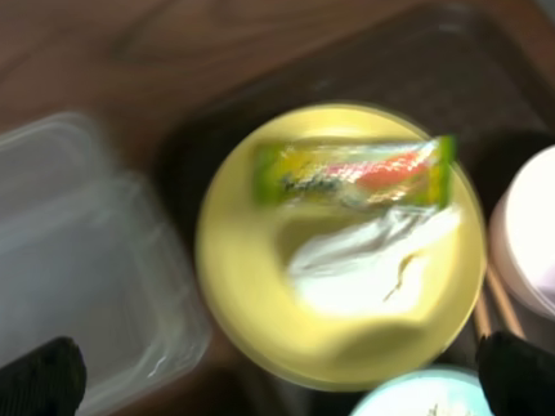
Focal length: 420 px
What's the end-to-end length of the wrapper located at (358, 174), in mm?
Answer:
around 133 millimeters
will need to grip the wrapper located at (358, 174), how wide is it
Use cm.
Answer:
around 4.5 centimeters
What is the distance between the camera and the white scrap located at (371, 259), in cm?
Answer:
around 26.1 centimeters
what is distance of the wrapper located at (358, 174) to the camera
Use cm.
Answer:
around 28.7 centimeters
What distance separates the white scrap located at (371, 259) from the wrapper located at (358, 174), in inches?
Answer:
around 2.4 inches
